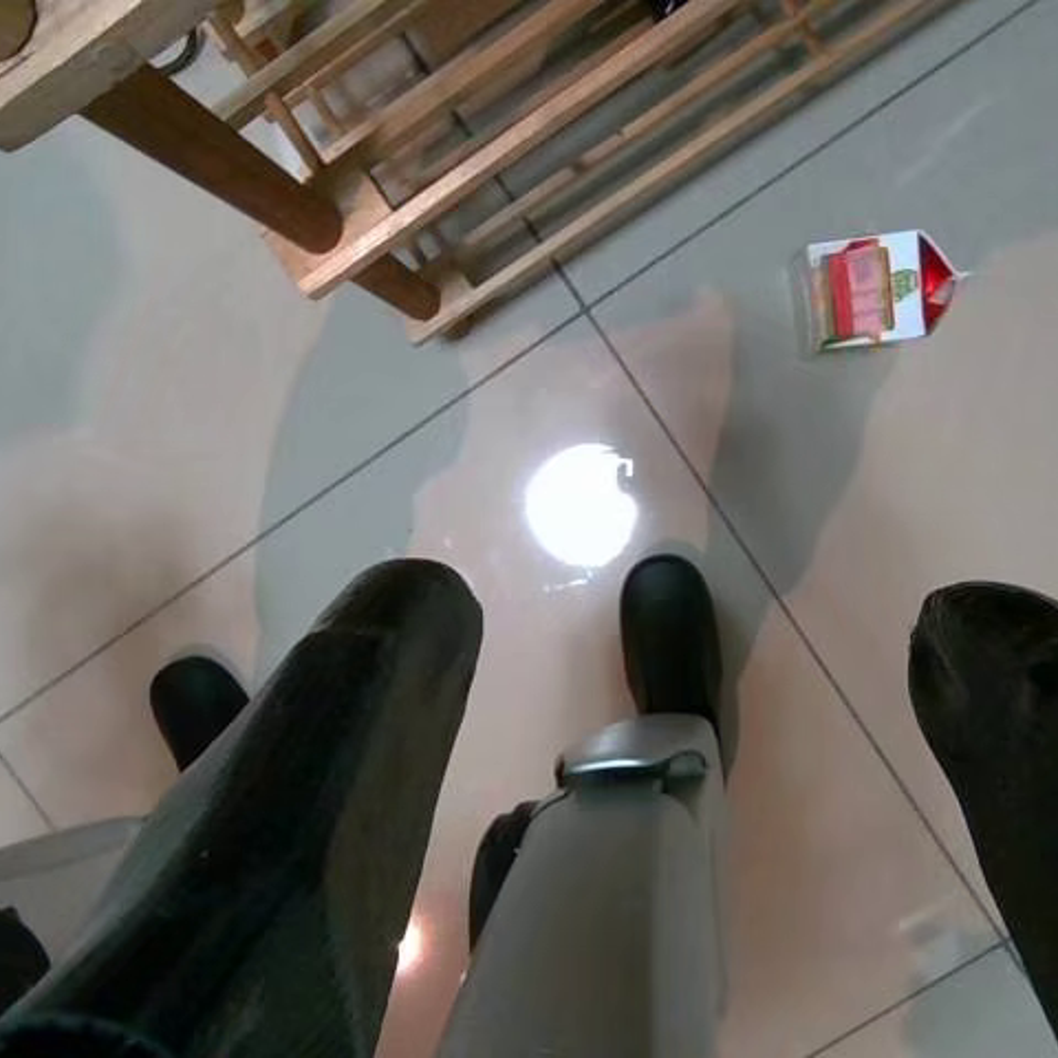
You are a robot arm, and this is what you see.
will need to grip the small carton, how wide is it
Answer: 0.068 metres
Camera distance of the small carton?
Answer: 0.571 metres
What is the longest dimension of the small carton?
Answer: 0.106 metres
